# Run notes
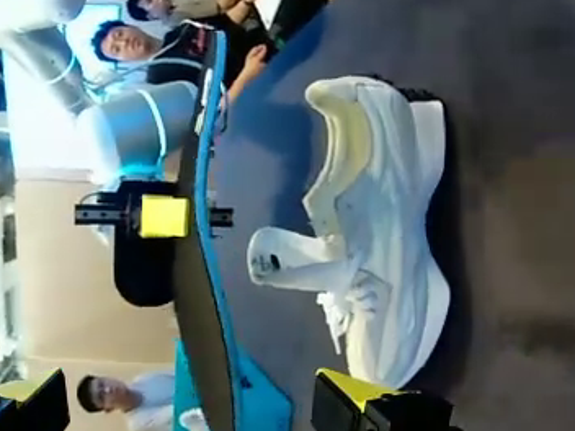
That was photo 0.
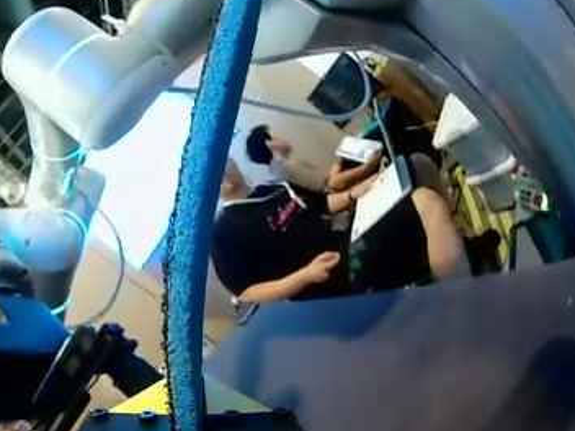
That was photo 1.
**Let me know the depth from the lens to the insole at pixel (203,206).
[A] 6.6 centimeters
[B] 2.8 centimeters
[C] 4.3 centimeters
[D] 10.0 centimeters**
A

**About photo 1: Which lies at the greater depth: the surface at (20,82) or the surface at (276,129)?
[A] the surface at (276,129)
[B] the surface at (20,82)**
A

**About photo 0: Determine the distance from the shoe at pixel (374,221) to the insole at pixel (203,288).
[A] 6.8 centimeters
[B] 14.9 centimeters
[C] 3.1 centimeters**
B

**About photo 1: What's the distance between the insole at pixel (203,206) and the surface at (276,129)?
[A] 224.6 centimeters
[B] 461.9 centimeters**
A

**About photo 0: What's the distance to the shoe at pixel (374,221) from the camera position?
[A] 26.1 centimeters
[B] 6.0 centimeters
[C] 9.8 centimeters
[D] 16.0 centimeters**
A

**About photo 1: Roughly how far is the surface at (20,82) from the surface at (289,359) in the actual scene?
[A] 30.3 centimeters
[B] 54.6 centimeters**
B

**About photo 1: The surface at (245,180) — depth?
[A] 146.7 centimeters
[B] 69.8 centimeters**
A

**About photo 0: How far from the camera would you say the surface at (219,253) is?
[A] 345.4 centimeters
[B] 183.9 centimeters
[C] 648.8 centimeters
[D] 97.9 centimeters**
D

